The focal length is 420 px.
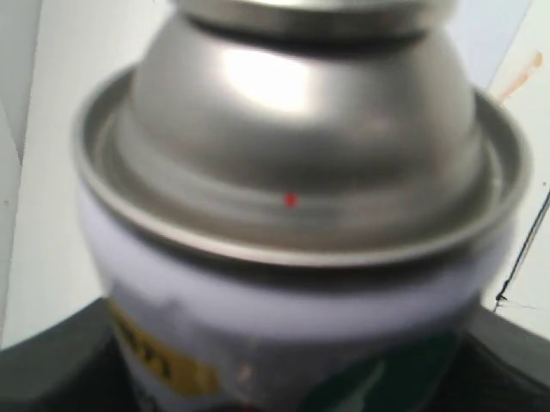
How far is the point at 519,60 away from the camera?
7.31 inches

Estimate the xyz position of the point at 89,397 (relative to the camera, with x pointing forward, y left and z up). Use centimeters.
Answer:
(7.2, 3.1, -3.5)

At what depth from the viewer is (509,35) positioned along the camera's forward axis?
18.7 centimetres

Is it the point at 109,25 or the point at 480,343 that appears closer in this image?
the point at 480,343

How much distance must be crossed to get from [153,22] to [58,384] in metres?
0.281

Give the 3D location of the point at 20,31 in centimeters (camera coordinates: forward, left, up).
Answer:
(36.7, 21.7, 13.4)

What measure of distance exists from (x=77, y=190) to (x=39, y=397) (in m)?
0.329

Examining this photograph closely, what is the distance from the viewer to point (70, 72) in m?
0.353

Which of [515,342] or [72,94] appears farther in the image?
[72,94]

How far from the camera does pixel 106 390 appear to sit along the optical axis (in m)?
0.077

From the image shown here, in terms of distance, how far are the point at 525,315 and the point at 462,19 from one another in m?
0.138

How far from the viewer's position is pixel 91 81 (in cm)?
34.0

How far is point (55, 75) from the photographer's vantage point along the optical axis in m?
0.365

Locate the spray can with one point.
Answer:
(302, 172)

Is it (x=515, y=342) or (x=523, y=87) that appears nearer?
(x=515, y=342)

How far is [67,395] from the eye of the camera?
0.065 meters

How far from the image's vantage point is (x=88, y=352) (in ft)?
0.239

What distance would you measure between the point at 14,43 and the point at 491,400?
42.3 cm
